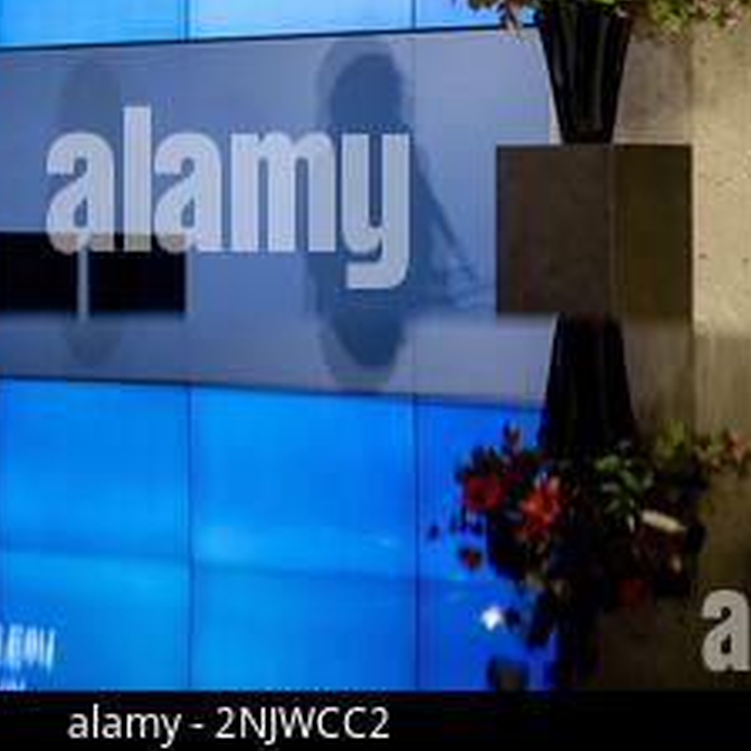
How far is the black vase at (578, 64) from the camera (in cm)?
601.2
